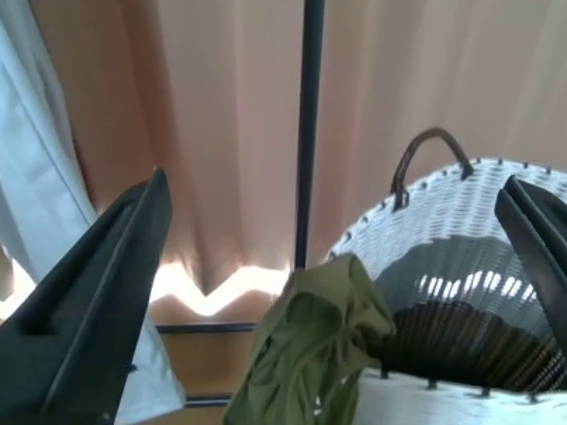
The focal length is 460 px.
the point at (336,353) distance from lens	16.5 inches.
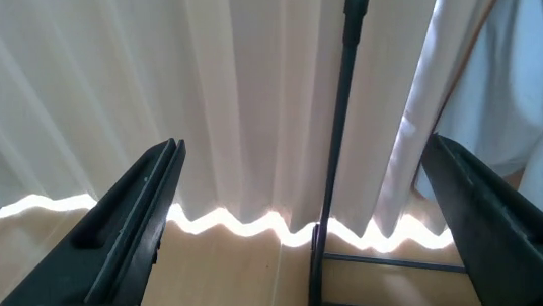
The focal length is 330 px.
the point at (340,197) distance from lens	41.1 inches.
